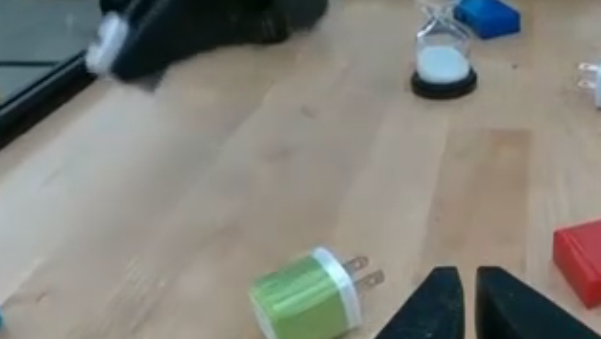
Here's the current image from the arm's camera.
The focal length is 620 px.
> Work out whether the spot at [31, 211] or the spot at [429, 320] is the more distant one.
The spot at [31, 211].
> Compared to the spot at [171, 305], how much farther from the lens is the hourglass @ [443, 27]? A rough figure will do. Say it as you would aloud.
One hundred eighteen millimetres.
> What is the direct line distance between the green plug @ [301, 303] and the hourglass @ [443, 27]? A rough figure will do. Say it as you would aloud.
Two hundred forty-five millimetres.
> Any idea how far the spot at [171, 305] is from the spot at [144, 108]? A rough figure will do. Say it as you would aloud.
Two hundred twenty millimetres.
> Need depth of the green plug @ [301, 303] from the camera. A rough figure will do. Say it as you would aloud.
Two hundred thirty millimetres.
> What is the Euclidean distance between the spot at [393, 110] and the spot at [31, 211]? A rough figure will do. Say it as you would aloud.
Two hundred twenty-two millimetres.
> How far into the scene is the spot at [144, 108], counting from the camera? A rough figure will do. Say it as you would aloud.
Four hundred seventy-three millimetres.
> Can you tell how far the spot at [123, 96] is from the camera? A rough figure will do. Say it as you would aloud.
Five hundred millimetres.
